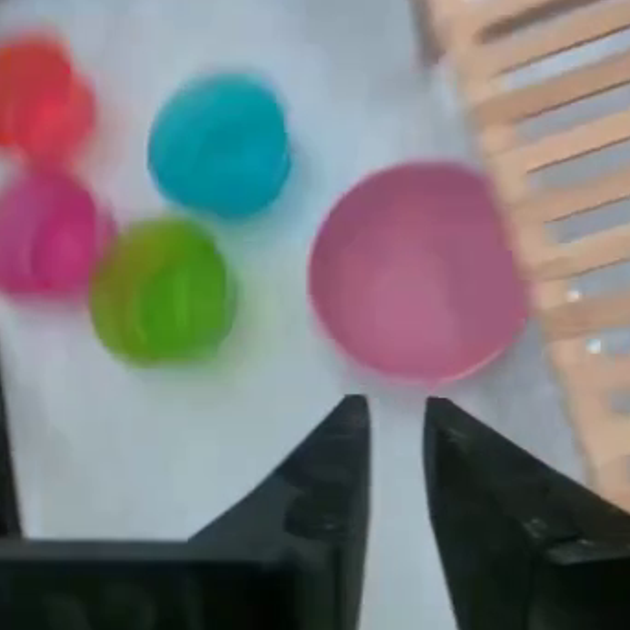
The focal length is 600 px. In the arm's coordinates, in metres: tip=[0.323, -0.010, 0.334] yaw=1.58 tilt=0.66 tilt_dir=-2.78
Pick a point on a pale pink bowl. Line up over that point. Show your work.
Pale pink bowl: pixel (419, 297)
Going straight down, the gripper lands at: (479, 460)
Gap right in the image ≈ -0.040 m
Gap up in the image ≈ 0.124 m
Image right, in the arm's axes = (cos(yaw), sin(yaw)) = (cos(1.58), sin(1.58)) = (-0.009, 1.000)
Image up, in the arm's axes = (-sin(yaw), cos(yaw)) = (-1.000, -0.009)
Move = gap right × image right + gap up × image up = -0.040 × (-0.009, 1.000) + 0.124 × (-1.000, -0.009) = (-0.124, -0.041) m
Goal = tip + move = (0.323, -0.010) + (-0.124, -0.041) = (0.199, -0.051) m
Distance to move = √((-0.124)² + (-0.041)²) = 0.131 m
Lined up before moving (within 0.02 m)? 0.131 ≥ 0.02, so no
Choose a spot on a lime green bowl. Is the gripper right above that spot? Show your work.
Lime green bowl: pixel (164, 288)
Going straight down, the gripper lands at: (479, 460)
Gap right in the image ≈ -0.251 m
Gap up in the image ≈ 0.141 m
Image right, in the arm's axes = (cos(yaw), sin(yaw)) = (cos(1.58), sin(1.58)) = (-0.009, 1.000)
Image up, in the arm's axes = (-sin(yaw), cos(yaw)) = (-1.000, -0.009)
Move = gap right × image right + gap up × image up = -0.251 × (-0.009, 1.000) + 0.141 × (-1.000, -0.009) = (-0.139, -0.252) m
Goal = tip + move = (0.323, -0.010) + (-0.139, -0.252) = (0.184, -0.262) m
Distance to move = √((-0.139)² + (-0.252)²) = 0.288 m
Lined up (within 0.02 m)? 0.288 ≥ 0.02, so no
